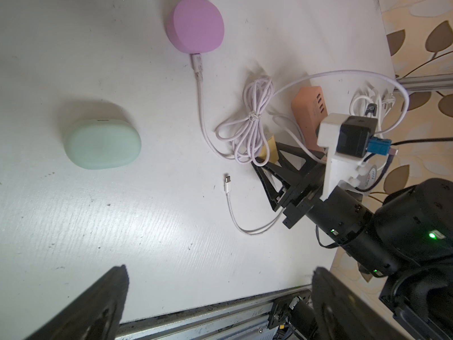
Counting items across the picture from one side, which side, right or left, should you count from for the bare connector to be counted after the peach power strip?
Right.
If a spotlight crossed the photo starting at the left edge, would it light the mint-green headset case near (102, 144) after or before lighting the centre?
Before.
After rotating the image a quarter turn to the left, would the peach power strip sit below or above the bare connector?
Above.
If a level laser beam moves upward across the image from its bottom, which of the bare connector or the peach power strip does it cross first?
The bare connector.
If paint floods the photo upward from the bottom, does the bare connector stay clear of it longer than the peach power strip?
No.
